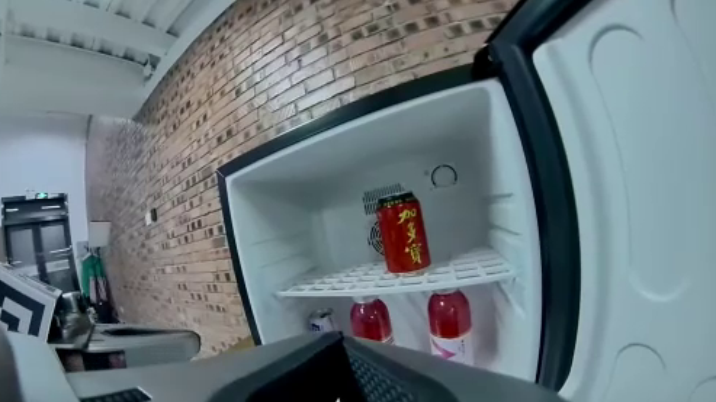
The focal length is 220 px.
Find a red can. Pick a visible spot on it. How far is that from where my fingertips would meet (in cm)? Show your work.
Where the fingertips would meet: at (337, 328), depth ≈ 10.7 cm
Red can: at (405, 251), depth ≈ 28.9 cm
Forward = object depth - fingertip depth = 28.9 - 10.7 = 18.2 cm
Right of the fingertips ≈ 8.1 cm
Down from the fingertips ≈ -1.7 cm
Straight-line distance = √(forward² + right² + down²) = √(18.2² + 8.1² + (-1.7)²) = 20.0 cm
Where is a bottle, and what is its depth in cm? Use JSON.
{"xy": [448, 308], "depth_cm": 28.9}
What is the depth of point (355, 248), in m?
0.46
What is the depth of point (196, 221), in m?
1.00
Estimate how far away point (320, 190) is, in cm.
47.6
